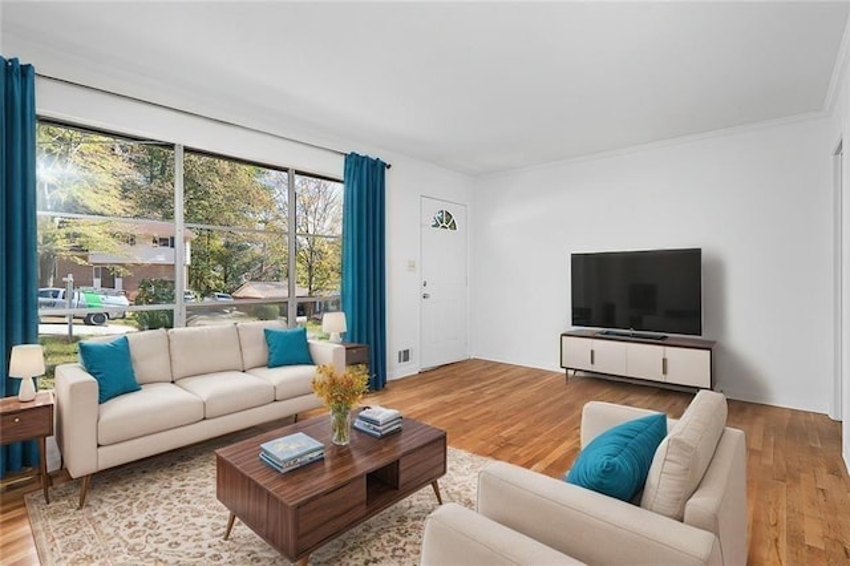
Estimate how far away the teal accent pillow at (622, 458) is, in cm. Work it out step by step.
Opposite edges: (658, 413), (620, 500)
Actual size ≈ 31.3 cm
Size in pixels = sqrt((658 - 620)^2 + (500 - 413)^2) = 95 px
Focal length ≈ 430 px
Distance from the camera = focal length * actual size / size in pixels = 430 * 31.3 / 95 = 141.7 cm
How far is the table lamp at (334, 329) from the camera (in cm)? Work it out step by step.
Opposite edges: (334, 311), (334, 343)
Actual size ≈ 31.6 cm
Size in pixels = 343 - 311 = 32 px
Distance from the camera = focal length * actual size / size in pixels = 430 * 31.6 / 32 = 424.6 cm
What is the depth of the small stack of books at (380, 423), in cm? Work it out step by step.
Opposite edges: (355, 416), (402, 427)
Actual size ≈ 27.7 cm
Size in pixels = sqrt((402 - 355)^2 + (427 - 416)^2) = 48 px
Distance from the camera = focal length * actual size / size in pixels = 430 * 27.7 / 48 = 248.1 cm
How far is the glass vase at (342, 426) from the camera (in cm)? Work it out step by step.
Opposite edges: (341, 408), (341, 446)
Actual size ≈ 20.2 cm
Size in pixels = 446 - 408 = 38 px
Distance from the camera = focal length * actual size / size in pixels = 430 * 20.2 / 38 = 228.6 cm
